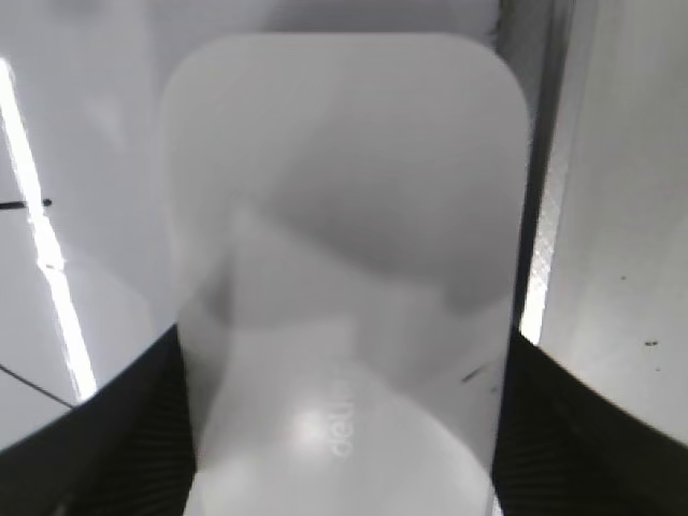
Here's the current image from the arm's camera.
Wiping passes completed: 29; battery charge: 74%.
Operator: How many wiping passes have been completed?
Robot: A total of 29 wiping passes have been completed.
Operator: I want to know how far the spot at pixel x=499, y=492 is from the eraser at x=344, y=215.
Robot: 0.062m.
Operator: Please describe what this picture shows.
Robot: The picture shows a blurred, rounded grey object with pale lettering close to the camera, in front of a pale, glossy surface bearing a few black marks.
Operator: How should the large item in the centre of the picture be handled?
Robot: It should be gripped gently but firmly by its two long sides.
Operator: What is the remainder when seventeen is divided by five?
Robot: Two.
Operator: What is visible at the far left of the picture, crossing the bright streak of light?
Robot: A short black stroke.
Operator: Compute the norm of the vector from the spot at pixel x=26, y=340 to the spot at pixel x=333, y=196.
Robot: 0.106m.
